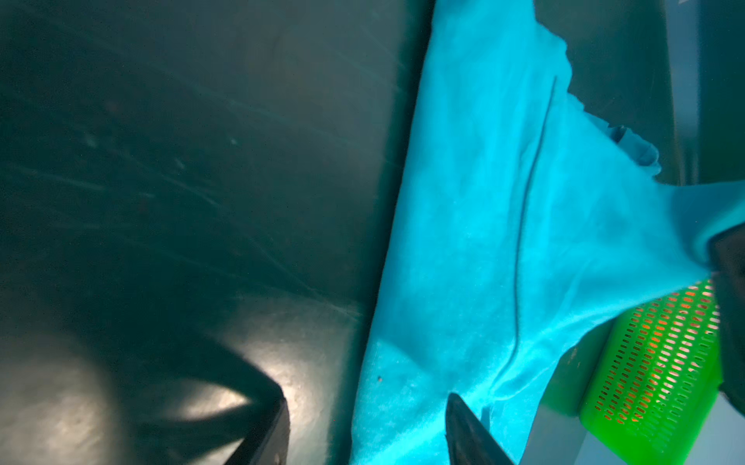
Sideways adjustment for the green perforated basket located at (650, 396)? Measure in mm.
right 341 mm
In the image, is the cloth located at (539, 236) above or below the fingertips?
above
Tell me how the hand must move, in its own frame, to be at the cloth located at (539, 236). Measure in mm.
right 82 mm, then up 34 mm, then forward 48 mm
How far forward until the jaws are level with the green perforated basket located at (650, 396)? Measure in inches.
roughly 5.3 in
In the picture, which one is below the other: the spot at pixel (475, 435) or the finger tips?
the spot at pixel (475, 435)
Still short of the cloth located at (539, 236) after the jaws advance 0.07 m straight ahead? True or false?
false
